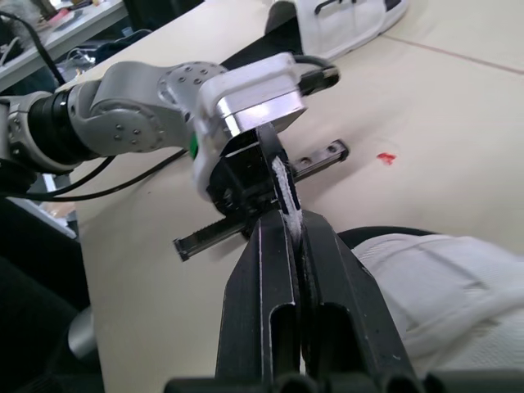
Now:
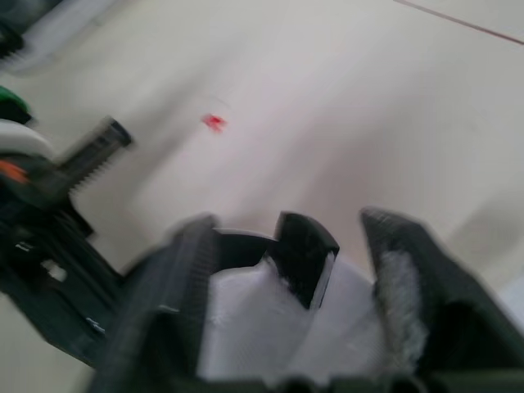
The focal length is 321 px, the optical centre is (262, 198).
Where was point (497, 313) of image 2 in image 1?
on the gripper
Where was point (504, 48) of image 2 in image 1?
out of view
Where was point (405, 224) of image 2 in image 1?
on the gripper
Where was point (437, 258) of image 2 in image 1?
on the gripper
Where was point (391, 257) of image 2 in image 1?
on the gripper
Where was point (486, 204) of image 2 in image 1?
out of view
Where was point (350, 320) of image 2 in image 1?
out of view
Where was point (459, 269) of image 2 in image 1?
on the gripper
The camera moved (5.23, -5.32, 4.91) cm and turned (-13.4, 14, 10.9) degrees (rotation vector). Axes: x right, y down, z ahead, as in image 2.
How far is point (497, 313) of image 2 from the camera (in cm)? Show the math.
Match in image 1: it moves with the camera, so can't triangulate
Estimated depth ≈ 6.5 cm
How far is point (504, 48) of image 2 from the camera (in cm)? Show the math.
Match in image 1: out of view, so can't triangulate
Estimated depth ≈ 17.4 cm
